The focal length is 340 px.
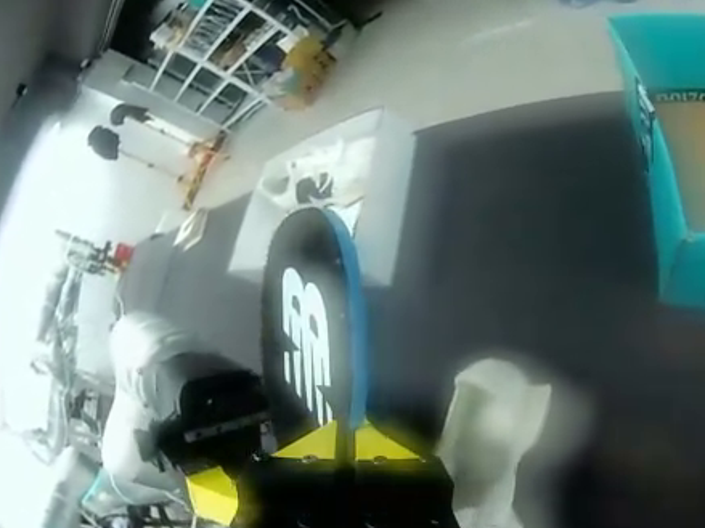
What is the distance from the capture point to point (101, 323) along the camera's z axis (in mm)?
3166

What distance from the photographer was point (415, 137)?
593mm

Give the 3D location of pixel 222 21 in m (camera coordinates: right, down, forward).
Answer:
(-1.283, -2.495, 2.602)

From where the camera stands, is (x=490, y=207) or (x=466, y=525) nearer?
(x=466, y=525)

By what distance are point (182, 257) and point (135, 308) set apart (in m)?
1.03

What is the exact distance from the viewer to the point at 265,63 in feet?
11.06

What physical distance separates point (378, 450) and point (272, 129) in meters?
3.74

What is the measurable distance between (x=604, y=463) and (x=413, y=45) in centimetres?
270.9

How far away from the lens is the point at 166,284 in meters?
1.50

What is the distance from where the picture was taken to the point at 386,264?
509 millimetres

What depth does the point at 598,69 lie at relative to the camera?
1106 millimetres

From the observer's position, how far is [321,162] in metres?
0.62

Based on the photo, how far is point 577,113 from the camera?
0.38 meters

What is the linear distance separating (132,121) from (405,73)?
3830mm

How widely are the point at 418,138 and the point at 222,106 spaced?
505.0 cm

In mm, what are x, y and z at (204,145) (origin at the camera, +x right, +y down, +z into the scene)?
(-2182, -1820, 4525)

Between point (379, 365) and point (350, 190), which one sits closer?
point (379, 365)

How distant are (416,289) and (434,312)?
47 millimetres

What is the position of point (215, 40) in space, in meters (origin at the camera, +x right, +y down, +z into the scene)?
(-1.443, -2.458, 2.876)

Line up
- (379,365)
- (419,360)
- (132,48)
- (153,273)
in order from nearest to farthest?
(419,360), (379,365), (153,273), (132,48)

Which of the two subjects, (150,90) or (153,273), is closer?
(153,273)

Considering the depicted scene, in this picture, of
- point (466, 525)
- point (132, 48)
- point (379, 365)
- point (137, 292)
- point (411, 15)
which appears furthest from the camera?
point (132, 48)

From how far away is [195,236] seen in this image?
1.30 metres
